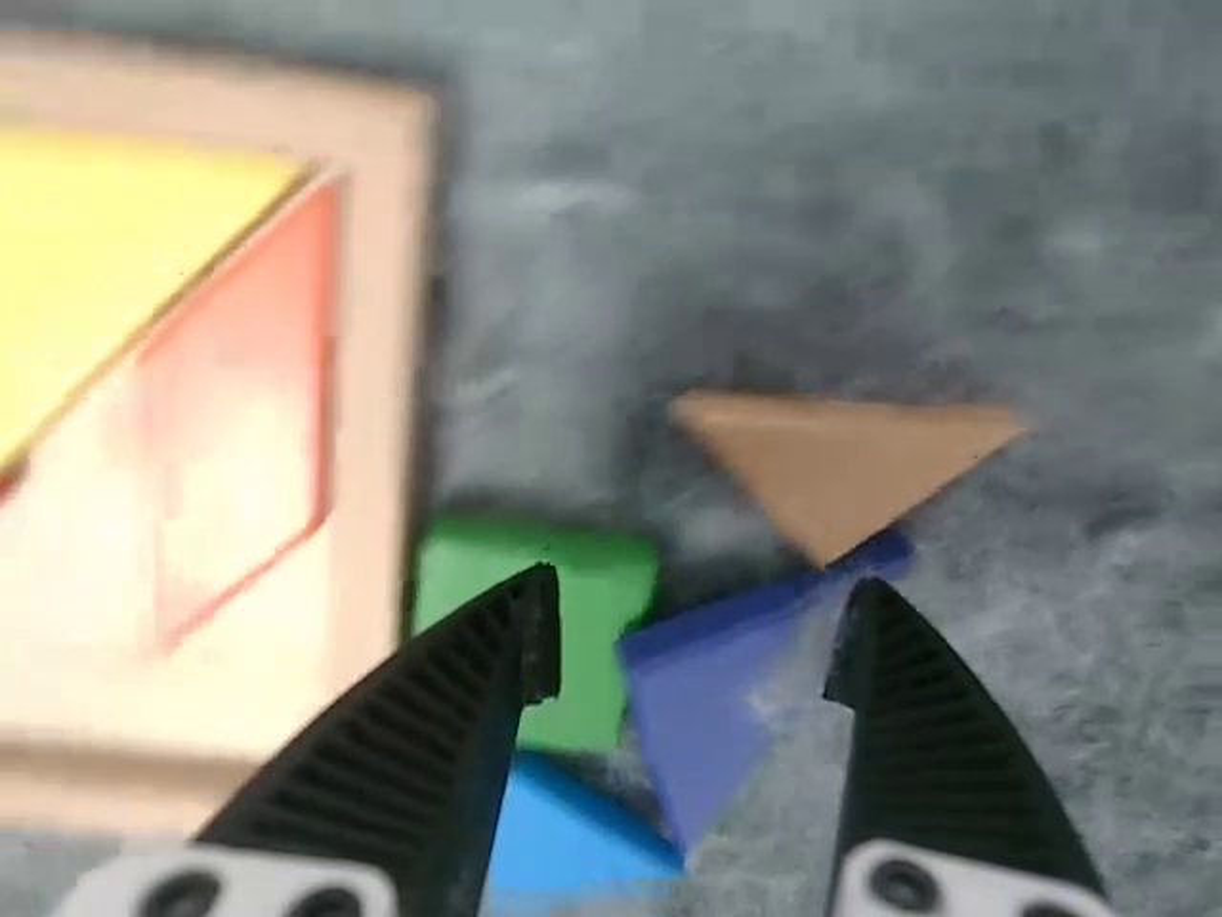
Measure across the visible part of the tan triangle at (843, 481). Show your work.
Real size ≈ 2.4 cm
Edges: (840, 556), (848, 399)
Size in pixels = sqrt((848 - 840)^2 + (556 - 399)^2) = 157 px
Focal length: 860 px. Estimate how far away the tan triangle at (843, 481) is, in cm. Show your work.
Depth = focal length * real size / size in pixels = 860 * 2.4 / 157 = 13.1 cm
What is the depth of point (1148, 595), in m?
0.140
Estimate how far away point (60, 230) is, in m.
0.114
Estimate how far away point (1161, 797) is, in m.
0.153
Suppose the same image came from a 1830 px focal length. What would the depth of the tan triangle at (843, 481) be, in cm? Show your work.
Depth = focal length * real size / size in pixels = 1830 * 2.4 / 157 = 28.0 cm
